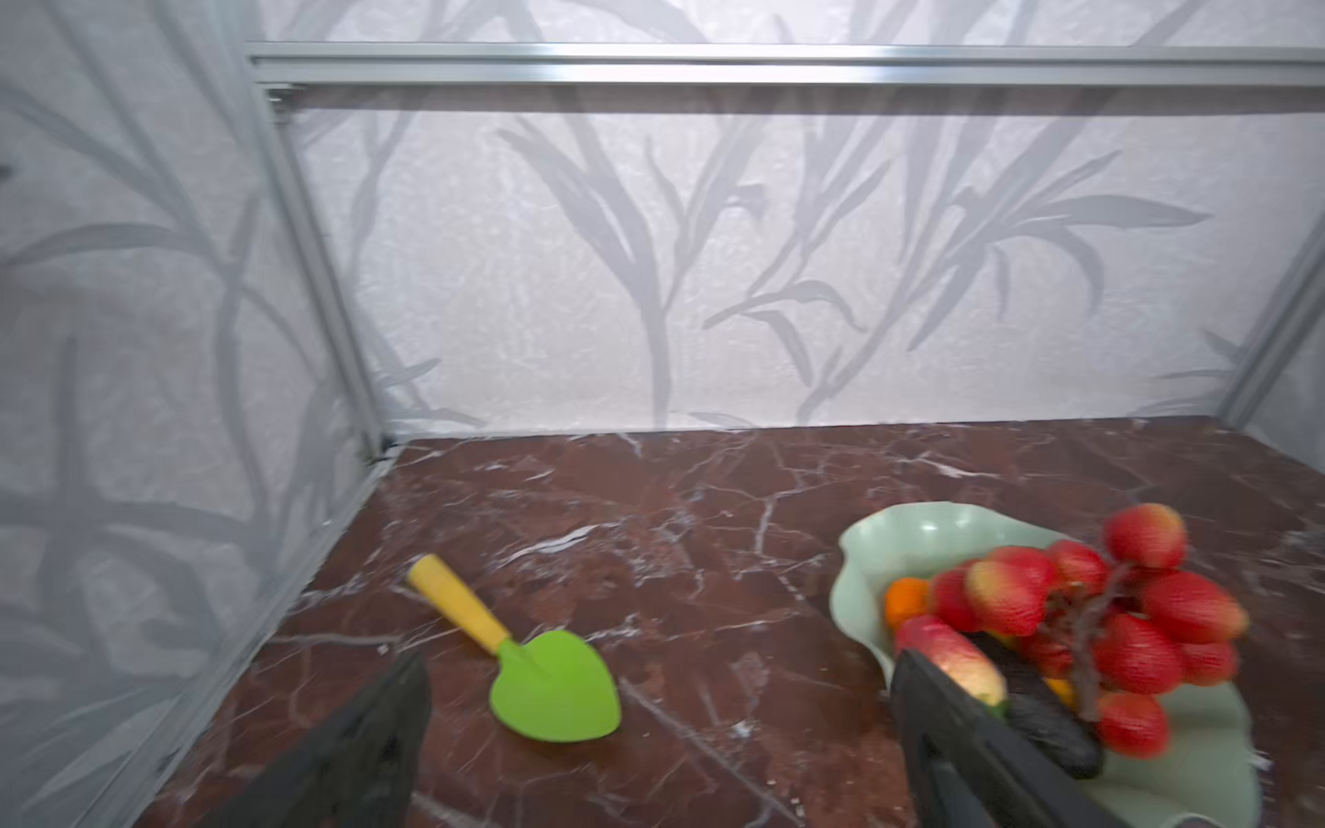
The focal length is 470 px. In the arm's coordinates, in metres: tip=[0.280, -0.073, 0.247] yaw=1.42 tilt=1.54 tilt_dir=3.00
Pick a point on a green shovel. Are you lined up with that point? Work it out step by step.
Green shovel: pixel (554, 700)
Where the gripper would land if lowered vertically: below the image
Offset right in the image: about -0.071 m
Offset up in the image: about 0.140 m
Image right, in the arm's axes = (cos(yaw), sin(yaw)) = (cos(1.42), sin(1.42)) = (0.150, 0.989)
Image up, in the arm's axes = (-sin(yaw), cos(yaw)) = (-0.989, 0.150)
Move = offset right * image right + offset up * image up = -0.071 * (0.150, 0.989) + 0.140 * (-0.989, 0.150) = (-0.149, -0.049) m
Goal = tip + move = (0.280, -0.073) + (-0.149, -0.049) = (0.131, -0.122) m
Length of the move = sqrt((-0.149)^2 + (-0.049)^2) = 0.157 m
Lined up (within 0.02 m)? 0.157 >= 0.02, so no
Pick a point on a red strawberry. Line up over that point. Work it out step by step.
Red strawberry: pixel (1143, 533)
Where the gripper would land if lowered vertically: below the image
Offset right in the image: about 0.297 m
Offset up in the image: about 0.155 m
Image right, in the arm's axes = (cos(yaw), sin(yaw)) = (cos(1.42), sin(1.42)) = (0.150, 0.989)
Image up, in the arm's axes = (-sin(yaw), cos(yaw)) = (-0.989, 0.150)
Move = offset right * image right + offset up * image up = 0.297 * (0.150, 0.989) + 0.155 * (-0.989, 0.150) = (-0.109, 0.317) m
Goal = tip + move = (0.280, -0.073) + (-0.109, 0.317) = (0.171, 0.244) m
Length of the move = sqrt((-0.109)^2 + 0.317^2) = 0.335 m
Lined up to begin with (within 0.02 m)? 0.335 >= 0.02, so no
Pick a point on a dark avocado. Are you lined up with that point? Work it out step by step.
Dark avocado: pixel (1037, 717)
Where the gripper would land if lowered vertically: below the image
Offset right in the image: about 0.231 m
Offset up in the image: about 0.105 m
Image right, in the arm's axes = (cos(yaw), sin(yaw)) = (cos(1.42), sin(1.42)) = (0.150, 0.989)
Image up, in the arm's axes = (-sin(yaw), cos(yaw)) = (-0.989, 0.150)
Move = offset right * image right + offset up * image up = 0.231 * (0.150, 0.989) + 0.105 * (-0.989, 0.150) = (-0.069, 0.244) m
Goal = tip + move = (0.280, -0.073) + (-0.069, 0.244) = (0.211, 0.171) m
Length of the move = sqrt((-0.069)^2 + 0.244^2) = 0.254 m
Lined up (within 0.02 m)? 0.254 >= 0.02, so no
